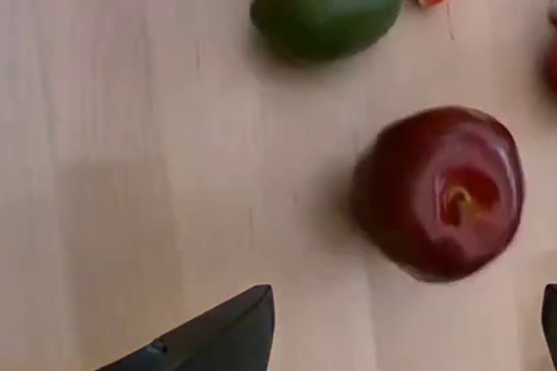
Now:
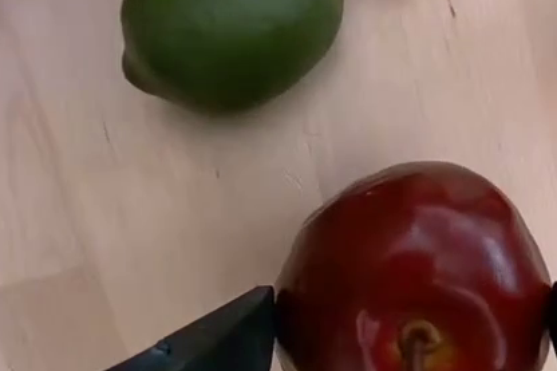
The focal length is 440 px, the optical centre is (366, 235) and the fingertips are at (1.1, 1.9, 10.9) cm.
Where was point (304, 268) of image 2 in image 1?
[381, 156]
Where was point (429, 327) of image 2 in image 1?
[464, 192]
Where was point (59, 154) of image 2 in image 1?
[155, 69]
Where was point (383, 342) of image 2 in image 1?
[443, 194]
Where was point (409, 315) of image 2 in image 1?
[454, 182]
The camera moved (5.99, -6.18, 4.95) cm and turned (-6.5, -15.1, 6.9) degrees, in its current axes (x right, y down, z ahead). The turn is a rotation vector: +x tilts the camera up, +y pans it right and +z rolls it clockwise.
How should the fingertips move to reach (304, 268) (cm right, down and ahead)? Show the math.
In image 1: (381, 156)
Lens distortion: small
Without the rotation = (381, 156) rotated by (6.5, 15.1, -6.9) degrees = (489, 90)
Disparity in x = 489 - 304 = 185 px
Pixels from centre = 489 - 366 = 123 px
Depth = (focal length * move right - pixels from centre * move ahead) / disparity = (440 * 5.99 - 123 * 4.95) / 185 = (2635.6 - 608.85) / 185 = 2026.75 / 185 = 11.0 cm
Right of the camera = (x - centre x) * depth / focal length = (304 - 366) * 11.0 / 440 = -1.6 cm
Down from the camera = (y - centre y) * depth / focal length = (268 - 235) * 11.0 / 440 = 0.8 cm
Offset = (right, down, depth) - fingertips = (-1.6, 0.8, 11.0) - (1.1, 1.9, 10.9) = (-2.7, -1.1, 0.1) cm
Would the fingertips close on that exact spot? maybe
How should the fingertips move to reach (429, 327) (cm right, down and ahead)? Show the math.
In image 1: (464, 192)
Lens distortion: small
Without the rotation = (464, 192) rotated by (6.5, 15.1, -6.9) degrees = (590, 113)
Disparity in y = 113 - 327 = -214 px
Pixels from centre = 113 - 235 = -122 px
Depth = (focal length * move down - pixels from centre * move ahead) / disparity = (440 * (-6.18) - (-122) * 4.95) / (-214) = (-2719.2 - (-603.9)) / (-214) = -2115.3 / (-214) = 9.9 cm
Right of the camera = (x - centre x) * depth / focal length = (429 - 366) * 9.9 / 440 = 1.4 cm
Down from the camera = (y - centre y) * depth / focal length = (327 - 235) * 9.9 / 440 = 2.1 cm
Offset = (right, down, depth) - fingertips = (1.4, 2.1, 9.9) - (1.1, 1.9, 10.9) = (0.3, 0.2, -1.0) cm
Would the fingertips close on that exact spot? yes
